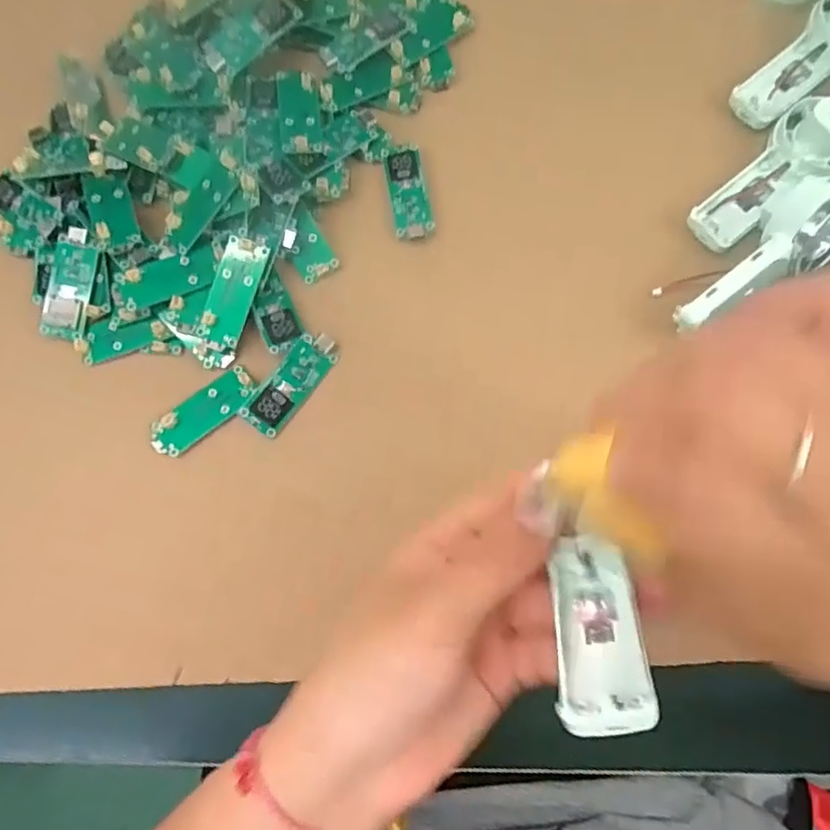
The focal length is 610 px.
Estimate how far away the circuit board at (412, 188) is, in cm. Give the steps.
Edge pixels: (401, 146), (417, 239)
Actual size ≈ 4.5 cm
Apparent size = √((417 − 401)² + (239 − 146)²) = 94 px
Distance from the camera = focal length × actual size ÷ apparent size = 610 × 4.5 ÷ 94 = 29.2 cm
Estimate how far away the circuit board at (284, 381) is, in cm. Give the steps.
Edge pixels: (328, 337), (256, 429)
Actual size ≈ 5.3 cm
Apparent size = √((328 − 256)² + (429 − 337)²) = 117 px
Distance from the camera = focal length × actual size ÷ apparent size = 610 × 5.3 ÷ 117 = 27.6 cm
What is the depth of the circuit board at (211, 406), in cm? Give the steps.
Edge pixels: (154, 449), (252, 378)
Actual size ≈ 5.4 cm
Apparent size = √((252 − 154)² + (449 − 378)²) = 121 px
Distance from the camera = focal length × actual size ÷ apparent size = 610 × 5.4 ÷ 121 = 27.2 cm
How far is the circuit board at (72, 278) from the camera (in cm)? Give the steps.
Edge pixels: (82, 228), (58, 338)
Actual size ≈ 5.1 cm
Apparent size = √((82 − 58)² + (338 − 228)²) = 113 px
Distance from the camera = focal length × actual size ÷ apparent size = 610 × 5.1 ÷ 113 = 27.5 cm
